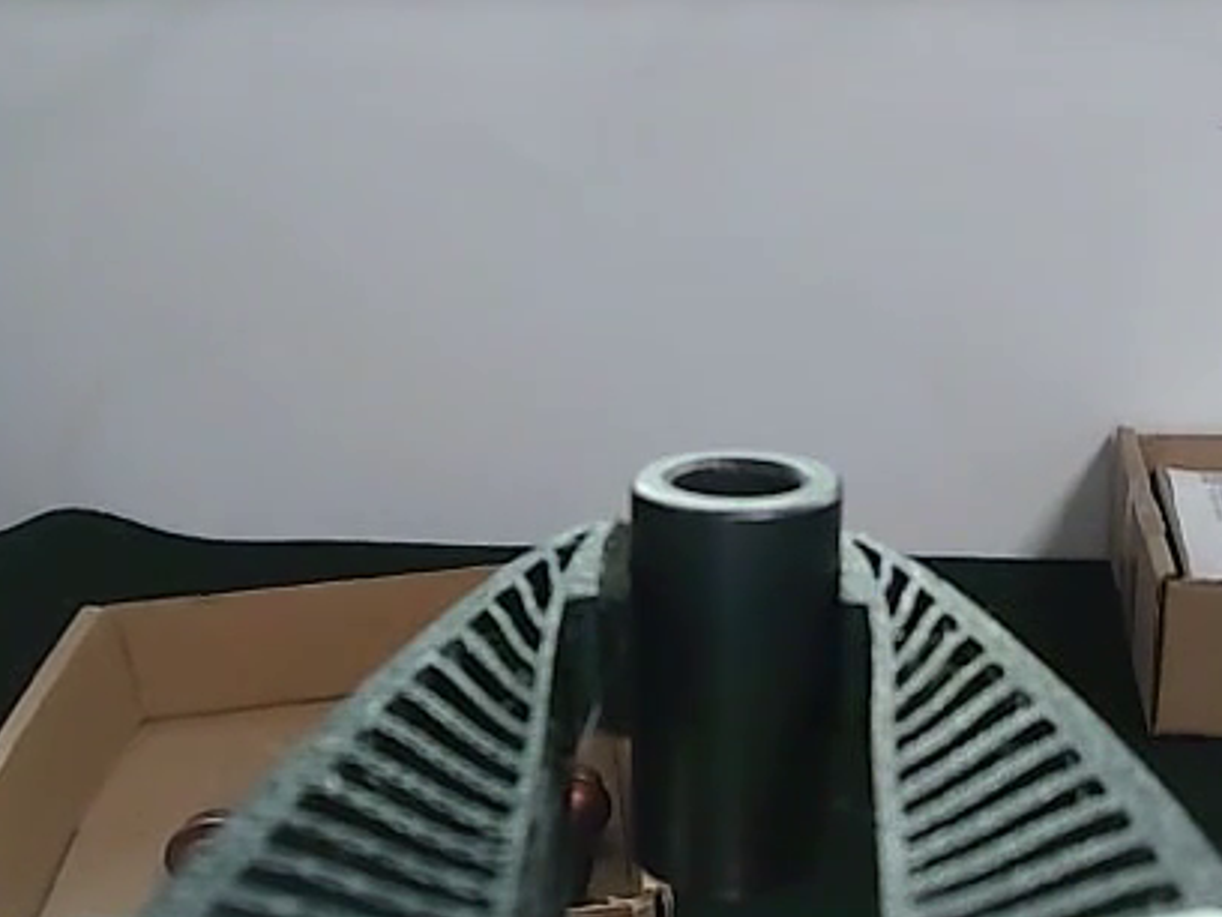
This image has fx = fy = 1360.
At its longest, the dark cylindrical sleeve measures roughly 4.1 centimetres.
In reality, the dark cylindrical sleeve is 1.8 centimetres wide.
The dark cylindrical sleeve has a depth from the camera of 12.0 centimetres.
